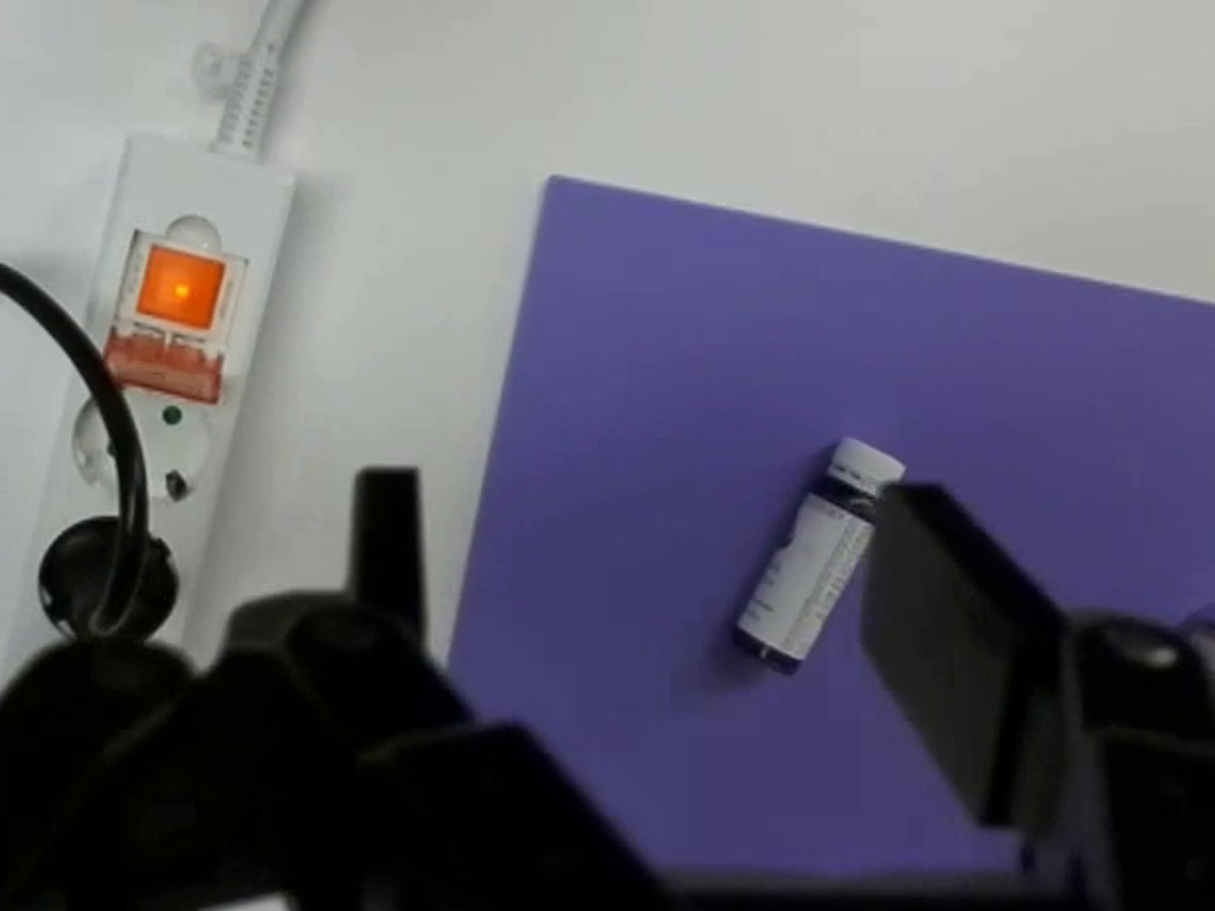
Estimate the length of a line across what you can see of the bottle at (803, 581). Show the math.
Actual size ~ 7.7 cm
Edges: (761, 657), (877, 450)
Apparent size = sqrt((877 - 761)**2 + (657 - 450)**2) = 237 px
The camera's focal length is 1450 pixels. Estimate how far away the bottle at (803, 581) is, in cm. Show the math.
Distance = focal length * actual size / apparent size = 1450 * 7.7 / 237 = 47.1 cm
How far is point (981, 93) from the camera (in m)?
0.48
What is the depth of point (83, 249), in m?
0.44
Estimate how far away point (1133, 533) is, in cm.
50.8
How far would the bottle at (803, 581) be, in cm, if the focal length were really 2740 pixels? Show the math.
Distance = focal length * actual size / apparent size = 2740 * 7.7 / 237 = 89.0 cm
